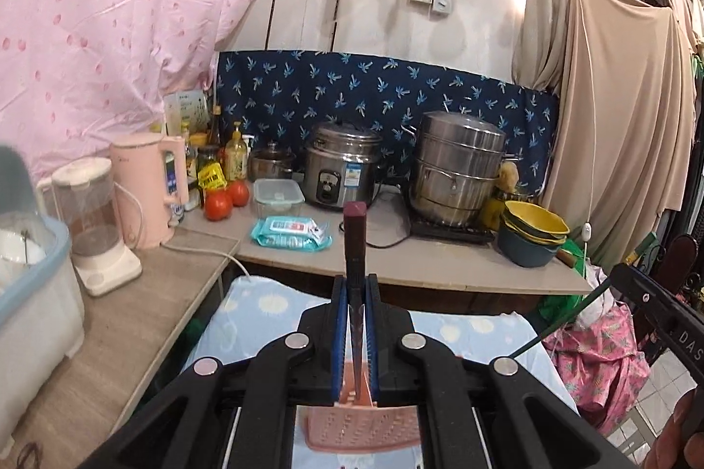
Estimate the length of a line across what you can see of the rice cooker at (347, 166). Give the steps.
True size ≈ 22.7 cm
Opposite edges: (306, 158), (375, 172)
Size in the image = √((375 - 306)² + (172 - 158)²) = 70 px
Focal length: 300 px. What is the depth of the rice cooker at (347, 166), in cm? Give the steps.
Distance = focal length × true size / size in the image = 300 × 22.7 / 70 = 97.3 cm
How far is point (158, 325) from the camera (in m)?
0.386
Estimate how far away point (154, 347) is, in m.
0.343
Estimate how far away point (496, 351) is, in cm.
51.4
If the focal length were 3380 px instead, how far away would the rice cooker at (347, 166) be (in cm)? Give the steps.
Distance = focal length × true size / size in the image = 3380 × 22.7 / 70 = 1096.1 cm
